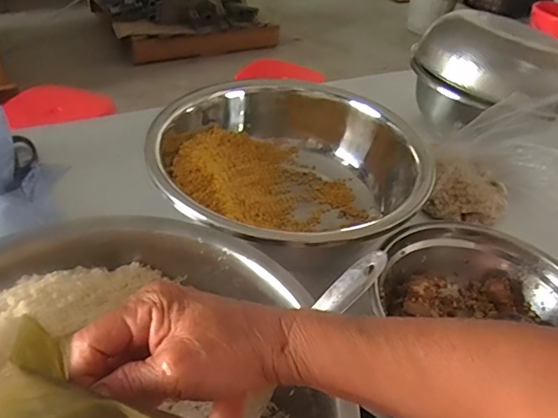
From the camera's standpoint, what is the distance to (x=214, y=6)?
2170mm

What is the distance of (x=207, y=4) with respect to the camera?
2.149m

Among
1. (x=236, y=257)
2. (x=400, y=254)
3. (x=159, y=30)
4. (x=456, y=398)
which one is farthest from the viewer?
(x=159, y=30)

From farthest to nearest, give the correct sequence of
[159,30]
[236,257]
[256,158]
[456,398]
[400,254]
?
[159,30], [256,158], [400,254], [236,257], [456,398]

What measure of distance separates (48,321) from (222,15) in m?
2.072

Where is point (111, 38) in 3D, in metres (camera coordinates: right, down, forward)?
(-0.729, -0.740, 2.079)

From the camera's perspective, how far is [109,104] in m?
1.228

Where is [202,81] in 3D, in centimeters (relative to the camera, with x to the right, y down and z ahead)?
(-33.9, -56.6, 212.5)

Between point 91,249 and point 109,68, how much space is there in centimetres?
184.7

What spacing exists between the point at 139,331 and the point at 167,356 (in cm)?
2.6

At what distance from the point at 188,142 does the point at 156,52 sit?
167.2 cm

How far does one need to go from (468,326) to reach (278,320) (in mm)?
100

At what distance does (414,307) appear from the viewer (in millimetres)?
505

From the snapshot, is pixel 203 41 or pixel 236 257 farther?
pixel 203 41

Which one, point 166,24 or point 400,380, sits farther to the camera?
point 166,24

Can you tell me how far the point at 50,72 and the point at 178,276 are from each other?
182.7 centimetres

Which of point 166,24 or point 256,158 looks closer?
point 256,158

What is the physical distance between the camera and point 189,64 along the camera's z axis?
7.221ft

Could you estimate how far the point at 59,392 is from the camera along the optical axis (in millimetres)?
219

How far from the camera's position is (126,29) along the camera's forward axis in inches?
81.84

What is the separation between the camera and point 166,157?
2.060ft

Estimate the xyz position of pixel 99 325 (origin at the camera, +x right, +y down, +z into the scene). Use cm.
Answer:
(-9.3, 6.0, 24.9)

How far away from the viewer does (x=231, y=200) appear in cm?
56.8
